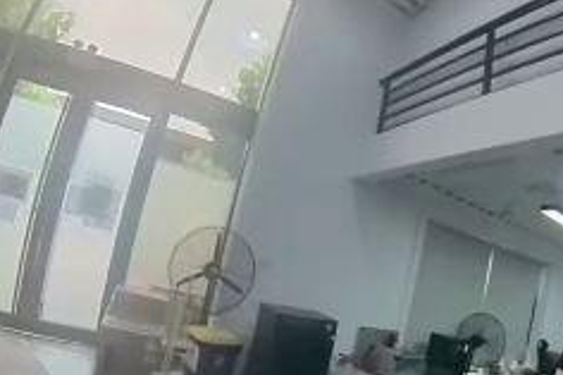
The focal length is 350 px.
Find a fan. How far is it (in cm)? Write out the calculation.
Location: (208, 261)
Edges: (189, 233), (236, 304)
Size in pixels = √((236 - 189)² + (304 - 233)²) = 85 px
Real size ≈ 78.4 cm
Distance from the camera = focal length × real size / size in pixels = 350 × 78.4 / 85 = 322.8 cm
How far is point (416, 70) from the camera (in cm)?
377.1
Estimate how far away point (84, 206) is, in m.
2.983
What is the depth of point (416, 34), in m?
4.032
